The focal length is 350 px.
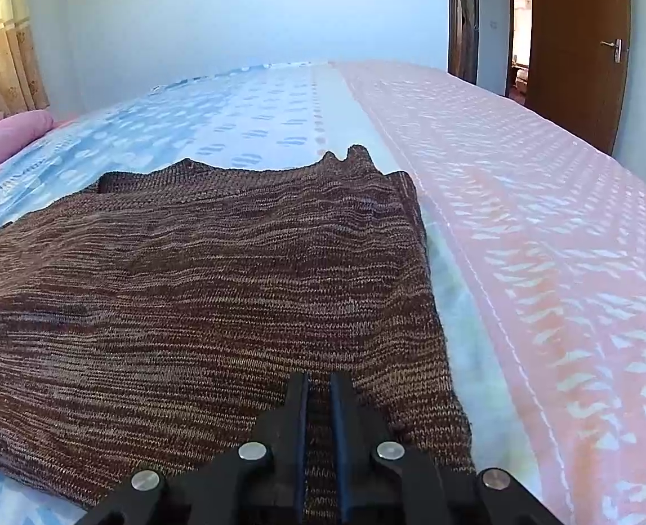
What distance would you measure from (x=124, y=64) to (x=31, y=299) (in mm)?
2337

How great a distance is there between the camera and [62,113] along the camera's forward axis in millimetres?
1578

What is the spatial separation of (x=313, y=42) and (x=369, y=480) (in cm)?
222.2

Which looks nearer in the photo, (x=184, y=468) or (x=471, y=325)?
(x=184, y=468)

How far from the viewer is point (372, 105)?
47.6 centimetres

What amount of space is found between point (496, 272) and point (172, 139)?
405 millimetres

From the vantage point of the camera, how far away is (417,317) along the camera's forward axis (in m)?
0.133

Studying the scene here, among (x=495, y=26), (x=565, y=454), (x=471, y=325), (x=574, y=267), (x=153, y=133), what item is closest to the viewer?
(x=565, y=454)

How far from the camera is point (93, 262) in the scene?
0.183 metres

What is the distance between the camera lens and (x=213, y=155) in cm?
33.3

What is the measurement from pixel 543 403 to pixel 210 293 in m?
0.152

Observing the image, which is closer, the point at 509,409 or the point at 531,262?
the point at 509,409

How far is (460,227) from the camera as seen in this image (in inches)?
8.13

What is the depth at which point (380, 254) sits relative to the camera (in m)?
0.166

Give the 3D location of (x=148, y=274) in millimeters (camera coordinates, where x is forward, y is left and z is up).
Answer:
(174, 95, -5)

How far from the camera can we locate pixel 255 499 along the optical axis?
2.26 inches

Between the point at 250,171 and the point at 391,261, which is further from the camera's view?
the point at 250,171

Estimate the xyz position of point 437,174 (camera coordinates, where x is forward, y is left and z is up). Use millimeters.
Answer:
(273, -96, 74)

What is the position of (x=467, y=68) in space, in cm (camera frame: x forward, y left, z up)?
(325.4, -163.1, 224.1)

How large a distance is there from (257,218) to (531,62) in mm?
2903

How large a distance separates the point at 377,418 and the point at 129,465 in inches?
3.52

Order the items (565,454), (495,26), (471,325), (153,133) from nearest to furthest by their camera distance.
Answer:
(565,454) < (471,325) < (153,133) < (495,26)

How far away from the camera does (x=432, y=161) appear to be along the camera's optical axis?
0.296m
